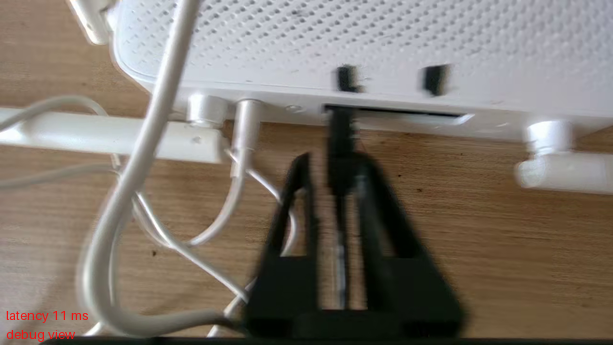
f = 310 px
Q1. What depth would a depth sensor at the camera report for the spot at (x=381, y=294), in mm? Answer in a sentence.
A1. The depth is 74 millimeters.

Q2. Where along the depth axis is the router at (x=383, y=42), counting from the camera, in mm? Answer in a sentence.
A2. The depth is 117 millimeters.

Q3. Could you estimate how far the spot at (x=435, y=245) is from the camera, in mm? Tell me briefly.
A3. 143 millimeters, roughly.

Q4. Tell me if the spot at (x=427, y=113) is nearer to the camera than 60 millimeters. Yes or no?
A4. No

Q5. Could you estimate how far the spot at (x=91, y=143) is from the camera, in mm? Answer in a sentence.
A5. Its depth is about 128 millimeters.

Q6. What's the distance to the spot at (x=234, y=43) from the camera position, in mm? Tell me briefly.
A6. About 120 millimeters.

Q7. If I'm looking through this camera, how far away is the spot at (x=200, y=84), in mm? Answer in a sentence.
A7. The spot at (x=200, y=84) sits about 120 millimeters away.

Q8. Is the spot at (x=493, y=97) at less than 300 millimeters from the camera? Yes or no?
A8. Yes

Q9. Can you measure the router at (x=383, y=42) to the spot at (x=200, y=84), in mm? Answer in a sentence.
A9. The distance is about 72 millimeters.

